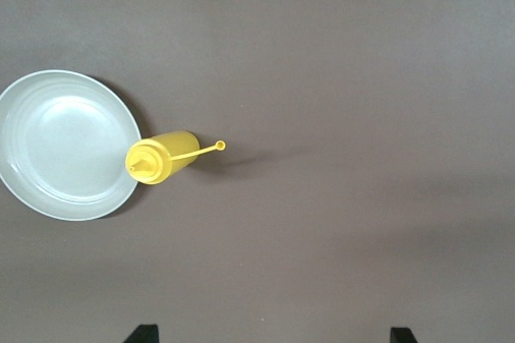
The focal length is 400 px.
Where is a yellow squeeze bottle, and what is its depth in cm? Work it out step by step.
Pixel: (155, 158)
Edge pixels: (164, 134), (182, 168)
Span in pixels = √((182 - 164)² + (168 - 134)²) = 38 px
Physical span ≈ 4.1 cm
Depth = focal length · physical span / span in pixels = 400 · 4.1 / 38 = 43.2 cm
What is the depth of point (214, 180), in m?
0.554
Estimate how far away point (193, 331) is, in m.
0.610
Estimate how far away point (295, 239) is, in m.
0.579
